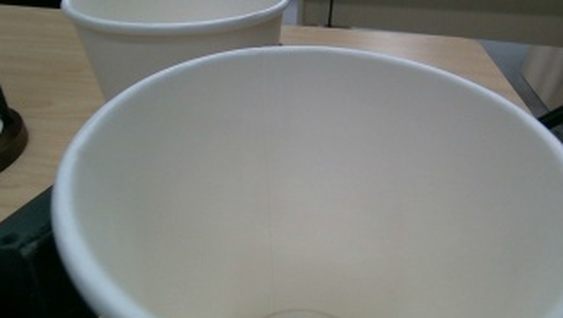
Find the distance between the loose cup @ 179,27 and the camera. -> 0.124 m
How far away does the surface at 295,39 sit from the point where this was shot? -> 0.440 m
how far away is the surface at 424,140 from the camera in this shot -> 0.091 m
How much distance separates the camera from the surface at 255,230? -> 0.111 m
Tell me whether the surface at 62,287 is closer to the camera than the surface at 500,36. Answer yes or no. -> yes
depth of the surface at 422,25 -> 1.496 m
